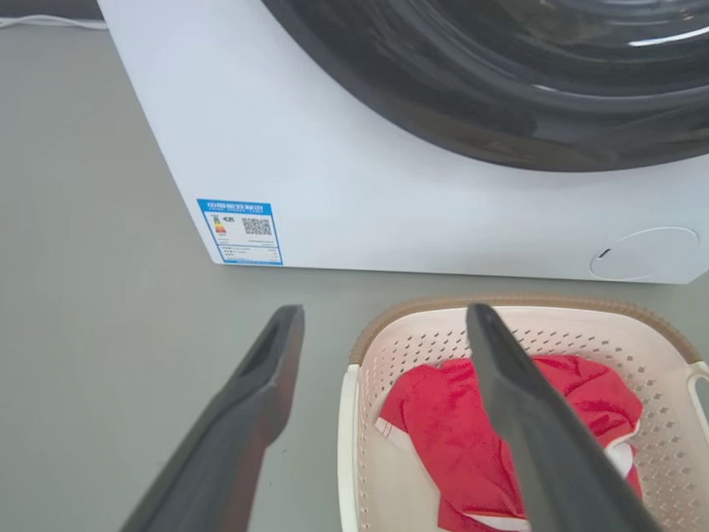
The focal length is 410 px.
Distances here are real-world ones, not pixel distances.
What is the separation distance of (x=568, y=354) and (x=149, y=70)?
17.17 inches

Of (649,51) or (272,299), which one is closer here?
(649,51)

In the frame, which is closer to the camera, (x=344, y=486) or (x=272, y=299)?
(x=344, y=486)

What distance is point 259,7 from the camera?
0.797 feet

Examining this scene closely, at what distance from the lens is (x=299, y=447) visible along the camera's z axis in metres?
0.418

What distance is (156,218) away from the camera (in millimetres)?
563

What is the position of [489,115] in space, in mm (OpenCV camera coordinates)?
(96, -107, 280)

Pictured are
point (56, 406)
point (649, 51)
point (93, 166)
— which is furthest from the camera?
point (93, 166)

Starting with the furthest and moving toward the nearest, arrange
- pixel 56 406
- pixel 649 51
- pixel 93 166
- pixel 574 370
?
pixel 93 166 > pixel 56 406 > pixel 574 370 > pixel 649 51

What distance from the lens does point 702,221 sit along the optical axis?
382 mm

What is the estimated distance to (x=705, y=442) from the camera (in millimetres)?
296

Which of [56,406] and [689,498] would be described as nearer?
[689,498]

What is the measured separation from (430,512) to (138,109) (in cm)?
70.8

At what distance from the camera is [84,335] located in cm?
47.9

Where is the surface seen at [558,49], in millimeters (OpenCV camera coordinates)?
(135, -143, 252)

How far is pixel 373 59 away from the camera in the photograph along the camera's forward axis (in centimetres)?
25.4

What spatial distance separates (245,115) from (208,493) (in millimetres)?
299

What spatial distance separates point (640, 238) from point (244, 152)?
41.6cm

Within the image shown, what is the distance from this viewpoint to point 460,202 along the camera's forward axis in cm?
38.4

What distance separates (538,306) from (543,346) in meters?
0.065

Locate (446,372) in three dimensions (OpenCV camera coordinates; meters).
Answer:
(0.095, 0.111, 0.420)

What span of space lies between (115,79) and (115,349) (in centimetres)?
50.8

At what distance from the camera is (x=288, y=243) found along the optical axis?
1.512 feet
